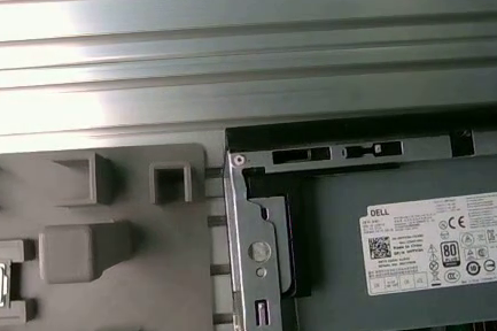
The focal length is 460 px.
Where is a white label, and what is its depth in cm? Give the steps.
Position in the image: (447, 241)
Edges: (436, 199), (447, 286)
Size in the image = sqrt((447 - 436)^2 + (286 - 199)^2) = 88 px
Actual size ≈ 4.2 cm
Distance from the camera = focal length * actual size / size in the image = 460 * 4.2 / 88 = 22.0 cm
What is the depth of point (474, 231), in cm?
21.9
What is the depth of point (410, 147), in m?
0.211
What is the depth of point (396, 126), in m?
0.211
